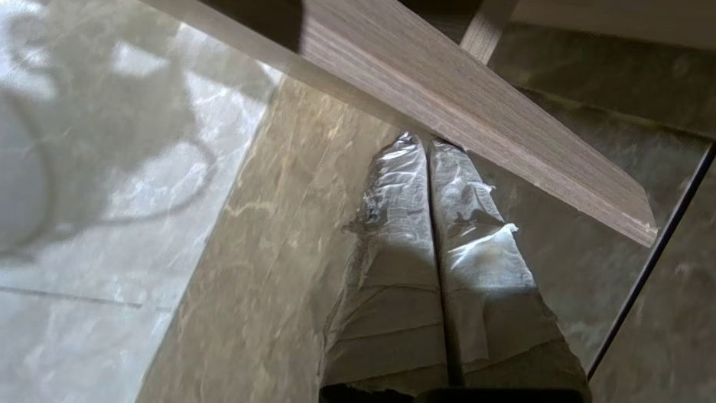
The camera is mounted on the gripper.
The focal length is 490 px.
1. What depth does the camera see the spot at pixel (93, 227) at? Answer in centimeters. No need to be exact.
approximately 50 cm
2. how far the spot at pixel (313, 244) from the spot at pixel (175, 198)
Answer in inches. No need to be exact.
approximately 8 in
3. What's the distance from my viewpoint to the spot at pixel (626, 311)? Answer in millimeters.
approximately 247 mm
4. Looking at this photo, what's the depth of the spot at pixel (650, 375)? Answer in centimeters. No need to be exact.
approximately 23 cm
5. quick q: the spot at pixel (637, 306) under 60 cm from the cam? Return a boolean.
true
